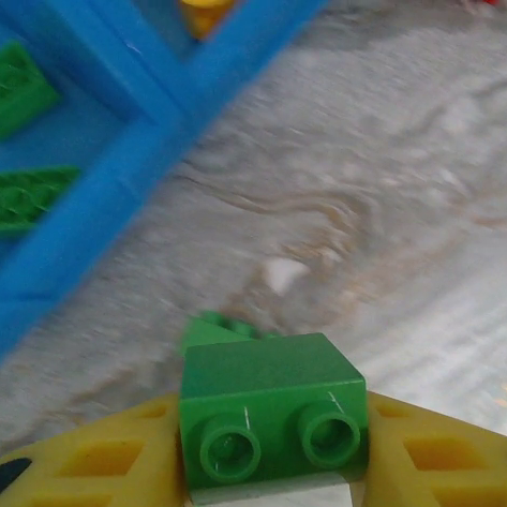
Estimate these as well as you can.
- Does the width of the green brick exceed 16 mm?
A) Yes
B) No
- A
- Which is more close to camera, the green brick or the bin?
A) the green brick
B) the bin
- A
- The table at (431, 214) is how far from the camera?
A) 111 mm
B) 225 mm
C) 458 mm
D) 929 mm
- B
